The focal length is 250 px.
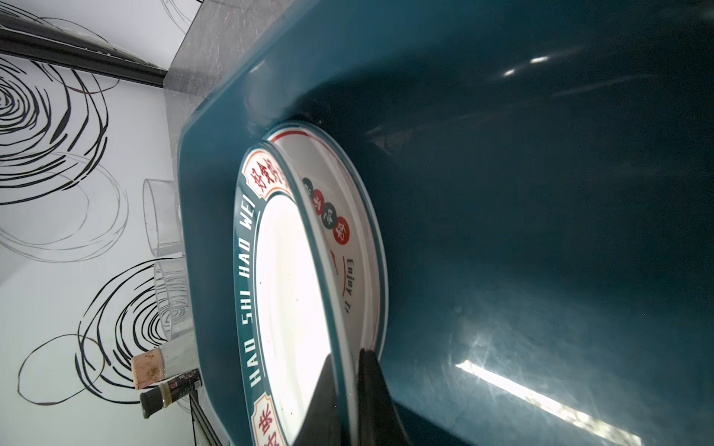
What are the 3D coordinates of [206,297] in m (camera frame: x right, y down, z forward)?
(-0.149, 0.075, 0.261)

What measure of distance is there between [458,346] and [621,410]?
2.31 inches

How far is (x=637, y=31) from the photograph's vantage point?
79mm

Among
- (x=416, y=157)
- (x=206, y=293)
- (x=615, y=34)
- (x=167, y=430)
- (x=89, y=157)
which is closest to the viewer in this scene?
(x=615, y=34)

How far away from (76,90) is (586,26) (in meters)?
0.791

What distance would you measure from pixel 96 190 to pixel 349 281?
0.688m

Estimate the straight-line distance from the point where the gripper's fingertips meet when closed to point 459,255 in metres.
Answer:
0.074

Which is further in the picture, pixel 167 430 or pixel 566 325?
pixel 167 430

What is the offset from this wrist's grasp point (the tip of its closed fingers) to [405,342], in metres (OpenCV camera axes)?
(0.037, 0.022, 0.064)

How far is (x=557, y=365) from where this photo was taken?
0.103 meters

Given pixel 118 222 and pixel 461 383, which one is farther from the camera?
pixel 118 222

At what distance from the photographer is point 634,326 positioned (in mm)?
87

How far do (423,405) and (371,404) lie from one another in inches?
4.38

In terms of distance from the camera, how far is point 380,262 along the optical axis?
0.123 metres

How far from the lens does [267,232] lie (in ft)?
0.617

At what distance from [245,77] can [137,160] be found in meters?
0.620

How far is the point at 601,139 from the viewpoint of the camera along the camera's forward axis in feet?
0.287

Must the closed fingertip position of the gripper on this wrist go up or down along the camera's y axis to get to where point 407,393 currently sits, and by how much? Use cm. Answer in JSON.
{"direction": "down", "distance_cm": 5.4}

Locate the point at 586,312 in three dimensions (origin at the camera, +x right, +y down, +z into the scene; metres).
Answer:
(0.091, 0.033, 0.095)

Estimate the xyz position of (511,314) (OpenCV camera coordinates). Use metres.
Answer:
(0.074, 0.040, 0.114)

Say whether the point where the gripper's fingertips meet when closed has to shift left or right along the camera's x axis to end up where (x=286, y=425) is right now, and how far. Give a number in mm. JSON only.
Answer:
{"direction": "left", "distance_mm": 41}

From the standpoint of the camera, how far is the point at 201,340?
258 mm

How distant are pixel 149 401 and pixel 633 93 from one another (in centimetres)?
66.5

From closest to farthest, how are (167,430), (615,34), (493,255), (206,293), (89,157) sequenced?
(615,34), (493,255), (206,293), (89,157), (167,430)

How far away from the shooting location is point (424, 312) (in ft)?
0.478

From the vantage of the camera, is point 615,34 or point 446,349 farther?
point 446,349

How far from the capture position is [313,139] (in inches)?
5.24
